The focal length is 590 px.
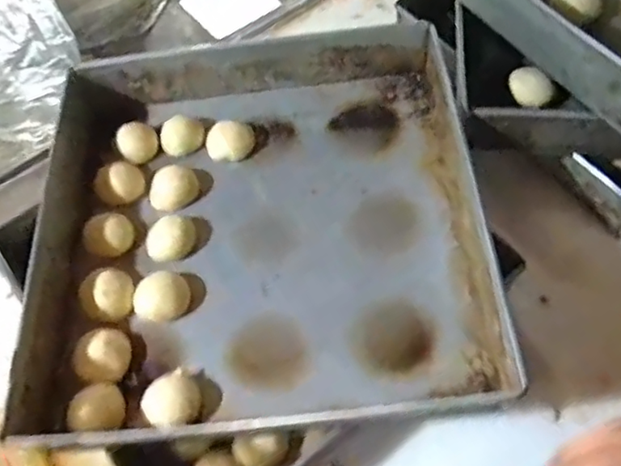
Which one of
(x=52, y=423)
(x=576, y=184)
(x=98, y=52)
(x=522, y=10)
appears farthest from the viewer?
(x=98, y=52)

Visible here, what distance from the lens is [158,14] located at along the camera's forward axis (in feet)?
7.457

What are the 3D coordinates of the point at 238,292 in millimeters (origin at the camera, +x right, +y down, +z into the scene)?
(-71, 59, 580)

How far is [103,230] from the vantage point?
1.966 feet

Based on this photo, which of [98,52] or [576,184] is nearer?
[576,184]

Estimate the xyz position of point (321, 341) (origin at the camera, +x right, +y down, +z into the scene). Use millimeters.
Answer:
(10, 101, 546)

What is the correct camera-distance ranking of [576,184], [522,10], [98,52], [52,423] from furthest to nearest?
[98,52], [576,184], [522,10], [52,423]

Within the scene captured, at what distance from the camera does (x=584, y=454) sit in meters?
0.303

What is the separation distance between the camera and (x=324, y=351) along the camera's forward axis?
1.777 feet

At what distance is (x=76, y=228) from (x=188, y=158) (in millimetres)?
142

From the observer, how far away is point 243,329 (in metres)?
0.558

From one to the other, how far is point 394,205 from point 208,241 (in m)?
0.199

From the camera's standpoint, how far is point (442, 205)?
0.599m

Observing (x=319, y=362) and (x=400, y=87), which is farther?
(x=400, y=87)

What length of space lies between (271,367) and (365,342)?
0.089 m

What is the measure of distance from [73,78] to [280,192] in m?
0.268

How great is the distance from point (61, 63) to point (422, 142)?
1.716 metres

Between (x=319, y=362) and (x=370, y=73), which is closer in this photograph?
(x=319, y=362)

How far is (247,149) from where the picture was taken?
0.661 meters

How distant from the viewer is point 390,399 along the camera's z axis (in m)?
0.517

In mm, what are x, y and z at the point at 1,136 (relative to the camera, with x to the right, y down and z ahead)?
(-972, -304, 1842)

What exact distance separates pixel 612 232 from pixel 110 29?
2057mm

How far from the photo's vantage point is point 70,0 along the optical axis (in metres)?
2.135
